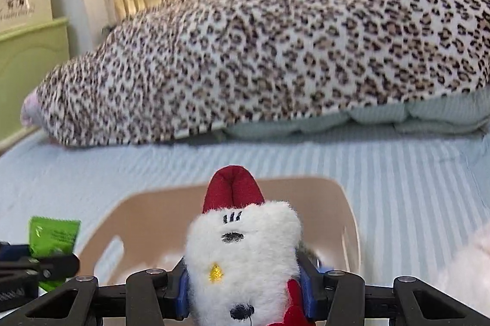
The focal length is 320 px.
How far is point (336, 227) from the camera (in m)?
0.386
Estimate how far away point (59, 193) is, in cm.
70.5
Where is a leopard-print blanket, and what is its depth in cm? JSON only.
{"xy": [275, 39], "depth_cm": 63.2}
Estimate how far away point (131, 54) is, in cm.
80.8
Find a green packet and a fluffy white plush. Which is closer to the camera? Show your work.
Green packet: pixel (48, 235), depth ≈ 21.4 cm
Fluffy white plush: pixel (256, 264), depth ≈ 10.7 cm
Comparison: 10.7 < 21.4
Closer to the camera: fluffy white plush
